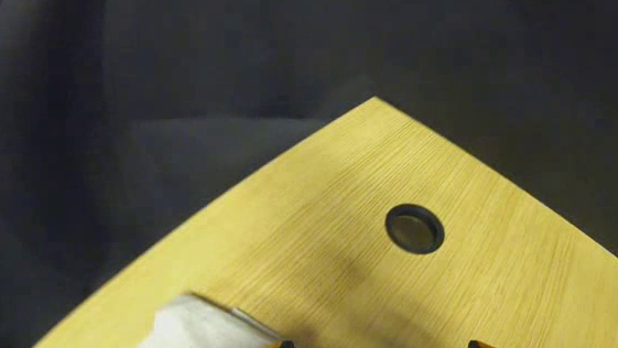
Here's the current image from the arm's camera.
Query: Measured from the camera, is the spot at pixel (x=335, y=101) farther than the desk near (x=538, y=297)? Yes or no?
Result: Yes
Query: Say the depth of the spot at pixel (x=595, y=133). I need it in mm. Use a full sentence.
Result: The z-distance from the camera to the spot at pixel (x=595, y=133) is 249 millimetres.
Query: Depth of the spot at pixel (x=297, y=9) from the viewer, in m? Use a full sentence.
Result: Relative to the camera, the spot at pixel (x=297, y=9) sits at a depth of 0.367 metres.
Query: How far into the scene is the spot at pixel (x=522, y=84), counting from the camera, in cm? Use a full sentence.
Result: The camera is separated from the spot at pixel (x=522, y=84) by 27.9 centimetres.
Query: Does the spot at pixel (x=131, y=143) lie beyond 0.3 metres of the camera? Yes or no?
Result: Yes
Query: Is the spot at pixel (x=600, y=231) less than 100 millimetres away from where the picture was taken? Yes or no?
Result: No
